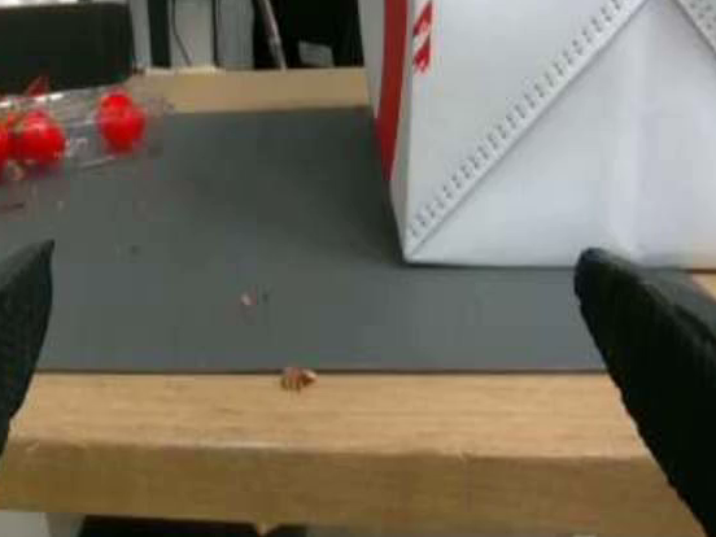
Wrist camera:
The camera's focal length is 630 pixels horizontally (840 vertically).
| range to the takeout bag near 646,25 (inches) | 11 |
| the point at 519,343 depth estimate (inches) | 10 |
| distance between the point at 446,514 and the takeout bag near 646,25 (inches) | 7 |
